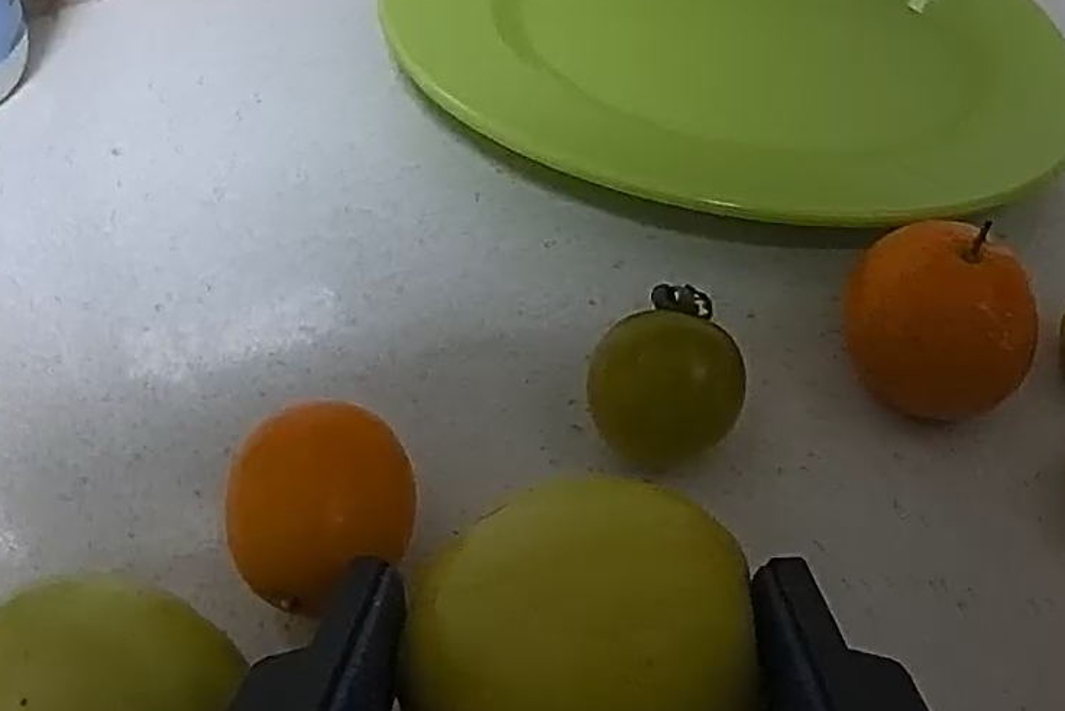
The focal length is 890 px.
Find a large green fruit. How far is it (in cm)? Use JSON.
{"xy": [582, 679], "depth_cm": 9.6}
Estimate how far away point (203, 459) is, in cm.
16.4
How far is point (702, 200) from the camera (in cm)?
18.9
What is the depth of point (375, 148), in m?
0.23
